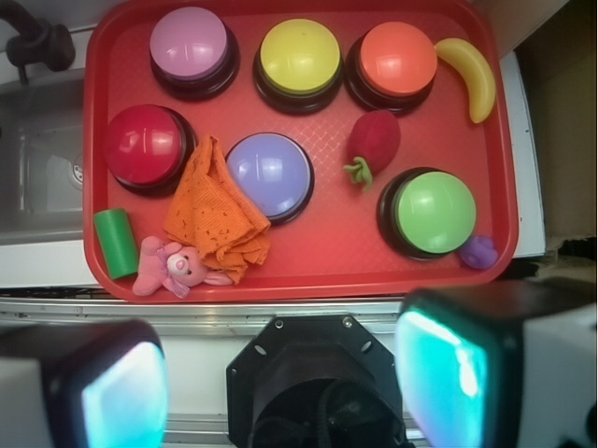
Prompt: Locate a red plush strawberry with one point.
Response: x=374, y=136

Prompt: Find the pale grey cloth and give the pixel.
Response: I don't see any pale grey cloth in this image.

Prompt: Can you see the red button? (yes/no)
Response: Yes.

